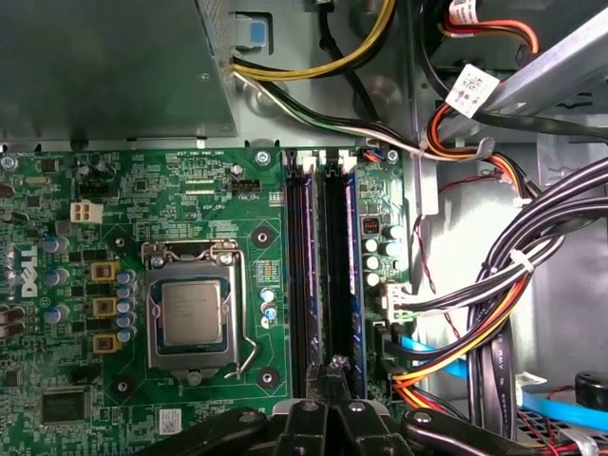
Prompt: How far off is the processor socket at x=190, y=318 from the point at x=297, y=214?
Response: 7.8 cm

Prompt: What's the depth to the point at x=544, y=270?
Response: 23.7 cm

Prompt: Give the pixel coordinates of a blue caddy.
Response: The camera can't see the blue caddy from here.

